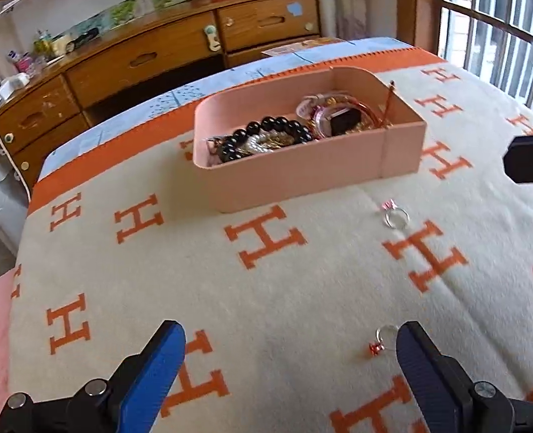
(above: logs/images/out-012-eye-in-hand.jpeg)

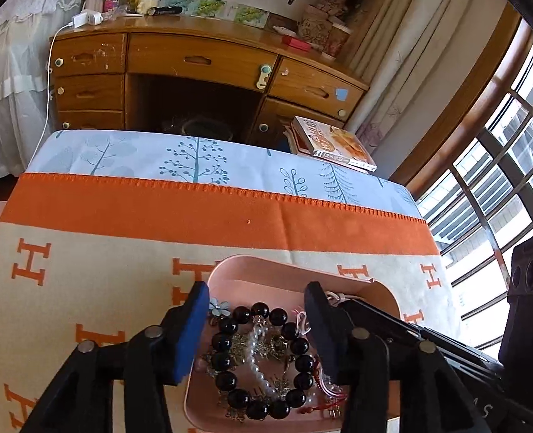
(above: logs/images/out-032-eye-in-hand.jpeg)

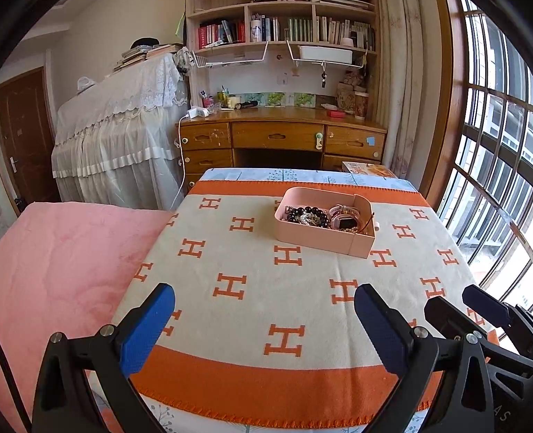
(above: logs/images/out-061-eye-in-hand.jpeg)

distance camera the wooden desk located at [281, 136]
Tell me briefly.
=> About 107.1 cm.
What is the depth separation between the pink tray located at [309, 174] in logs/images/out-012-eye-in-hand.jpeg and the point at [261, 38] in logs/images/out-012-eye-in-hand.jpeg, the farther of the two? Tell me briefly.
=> That's about 66.3 cm.
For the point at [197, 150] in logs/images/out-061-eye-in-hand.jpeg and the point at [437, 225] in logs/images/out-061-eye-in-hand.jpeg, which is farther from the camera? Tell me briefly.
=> The point at [197, 150] in logs/images/out-061-eye-in-hand.jpeg is the more distant one.
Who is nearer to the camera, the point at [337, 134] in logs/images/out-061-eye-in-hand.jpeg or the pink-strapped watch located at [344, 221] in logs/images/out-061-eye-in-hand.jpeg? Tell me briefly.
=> The closer one is the pink-strapped watch located at [344, 221] in logs/images/out-061-eye-in-hand.jpeg.
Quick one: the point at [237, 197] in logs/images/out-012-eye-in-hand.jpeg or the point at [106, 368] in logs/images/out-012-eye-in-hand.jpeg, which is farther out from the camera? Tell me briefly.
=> The point at [237, 197] in logs/images/out-012-eye-in-hand.jpeg is further away.
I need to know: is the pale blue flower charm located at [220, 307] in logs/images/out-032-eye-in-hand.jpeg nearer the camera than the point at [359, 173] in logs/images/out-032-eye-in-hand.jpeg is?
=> Yes.
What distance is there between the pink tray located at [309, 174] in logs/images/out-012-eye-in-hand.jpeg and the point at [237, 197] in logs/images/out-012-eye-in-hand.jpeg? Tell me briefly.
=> 5.6 cm
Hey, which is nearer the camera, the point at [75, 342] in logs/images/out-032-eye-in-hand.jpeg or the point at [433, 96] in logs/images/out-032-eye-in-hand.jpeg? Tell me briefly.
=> The point at [75, 342] in logs/images/out-032-eye-in-hand.jpeg, by the look of it.
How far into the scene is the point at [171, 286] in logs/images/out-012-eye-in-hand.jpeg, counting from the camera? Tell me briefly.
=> About 20.6 cm.
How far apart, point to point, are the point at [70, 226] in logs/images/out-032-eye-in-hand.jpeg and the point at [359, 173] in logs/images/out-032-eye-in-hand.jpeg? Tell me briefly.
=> Around 43.4 cm, point to point.
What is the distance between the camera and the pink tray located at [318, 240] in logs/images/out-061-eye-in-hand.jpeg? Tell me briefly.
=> The camera is 35.5 cm from the pink tray located at [318, 240] in logs/images/out-061-eye-in-hand.jpeg.
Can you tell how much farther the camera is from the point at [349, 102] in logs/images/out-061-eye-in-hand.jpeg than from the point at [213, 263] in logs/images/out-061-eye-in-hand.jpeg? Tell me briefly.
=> I'd say 86.1 cm.
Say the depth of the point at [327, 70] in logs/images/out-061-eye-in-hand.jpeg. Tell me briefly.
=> Roughly 121.9 cm.
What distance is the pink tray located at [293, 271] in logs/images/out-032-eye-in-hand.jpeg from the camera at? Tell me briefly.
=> Somewhere near 18.5 cm.
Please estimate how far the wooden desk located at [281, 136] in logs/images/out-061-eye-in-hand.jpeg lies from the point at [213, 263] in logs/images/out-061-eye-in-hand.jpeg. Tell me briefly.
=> Straight line: 89.9 cm.
